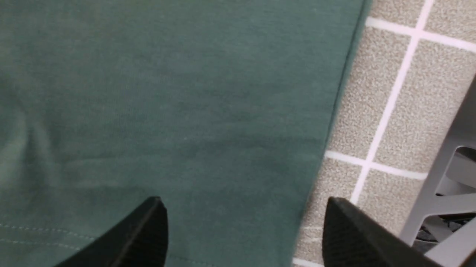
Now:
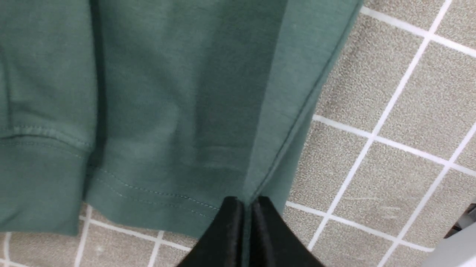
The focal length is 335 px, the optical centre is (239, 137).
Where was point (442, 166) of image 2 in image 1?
[360, 167]
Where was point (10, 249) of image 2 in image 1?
out of view
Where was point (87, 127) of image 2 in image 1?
out of view
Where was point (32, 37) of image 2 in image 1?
out of view
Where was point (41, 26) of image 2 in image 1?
out of view
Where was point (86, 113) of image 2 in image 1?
out of view
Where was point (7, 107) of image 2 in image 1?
out of view
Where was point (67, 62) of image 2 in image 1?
out of view
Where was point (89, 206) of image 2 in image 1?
out of view
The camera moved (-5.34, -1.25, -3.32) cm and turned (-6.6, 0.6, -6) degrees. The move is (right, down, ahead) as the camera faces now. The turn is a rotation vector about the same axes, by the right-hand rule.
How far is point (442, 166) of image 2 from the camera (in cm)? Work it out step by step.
Match in image 1: (360, 167)
Lens distortion: small
With the camera's turn undone = (360, 167) rotated by (6.6, -0.6, 6) degrees = (354, 141)
Disparity in x = 354 - 442 = -88 px
Pixels from centre = 354 - 239 = 115 px
Depth = (focal length × move right - pixels from centre × move ahead) / disparity = (335 × (-5.34) - 115 × (-3.32)) / (-88) = (-1788.9 - (-381.8)) / (-88) = -1407.1 / (-88) = 16.0 cm
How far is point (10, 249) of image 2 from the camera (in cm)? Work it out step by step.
Match in image 1: out of view, so can't triangulate
Depth by eye ≈ 18.7 cm
